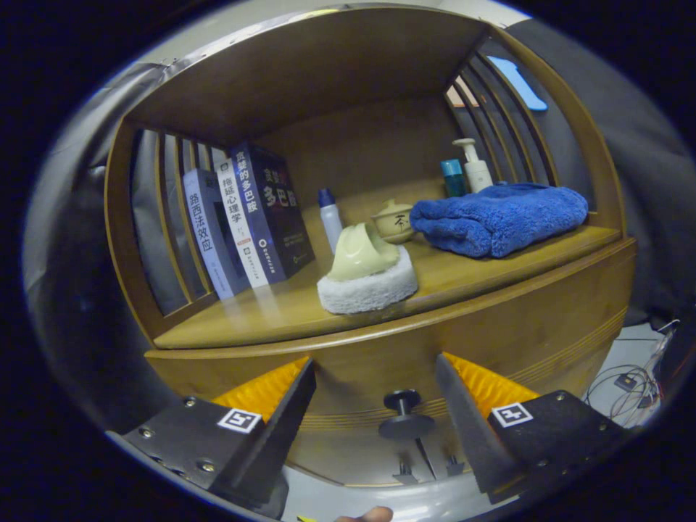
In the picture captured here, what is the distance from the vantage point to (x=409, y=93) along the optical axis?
1.270 ft

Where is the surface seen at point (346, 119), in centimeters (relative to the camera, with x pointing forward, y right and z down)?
(43.8, -1.5, -35.7)

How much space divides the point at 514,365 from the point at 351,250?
0.524ft

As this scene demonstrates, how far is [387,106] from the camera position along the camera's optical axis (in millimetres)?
421

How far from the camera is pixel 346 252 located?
169 millimetres

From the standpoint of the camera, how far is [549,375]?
0.123 meters

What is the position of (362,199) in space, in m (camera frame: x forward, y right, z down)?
(0.472, 0.027, -0.146)

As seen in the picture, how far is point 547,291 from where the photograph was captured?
0.119 metres

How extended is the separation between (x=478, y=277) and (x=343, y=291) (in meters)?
0.096

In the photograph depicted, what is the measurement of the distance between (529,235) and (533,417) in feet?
0.530

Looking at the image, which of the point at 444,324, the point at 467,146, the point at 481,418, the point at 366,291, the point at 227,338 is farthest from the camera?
the point at 467,146

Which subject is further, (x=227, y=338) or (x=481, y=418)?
(x=227, y=338)

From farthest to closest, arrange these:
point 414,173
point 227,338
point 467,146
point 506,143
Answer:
point 414,173 → point 467,146 → point 506,143 → point 227,338

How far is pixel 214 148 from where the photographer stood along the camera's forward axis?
425 millimetres

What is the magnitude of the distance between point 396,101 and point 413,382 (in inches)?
23.13

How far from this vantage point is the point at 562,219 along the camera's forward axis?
0.146 meters

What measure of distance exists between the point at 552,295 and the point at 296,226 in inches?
16.54

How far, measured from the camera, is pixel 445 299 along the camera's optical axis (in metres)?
0.146

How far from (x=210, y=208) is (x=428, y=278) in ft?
1.165

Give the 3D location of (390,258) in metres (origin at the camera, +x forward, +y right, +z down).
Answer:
(0.167, 0.030, -0.002)

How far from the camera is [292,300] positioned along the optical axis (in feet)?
0.770

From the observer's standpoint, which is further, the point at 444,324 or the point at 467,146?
the point at 467,146
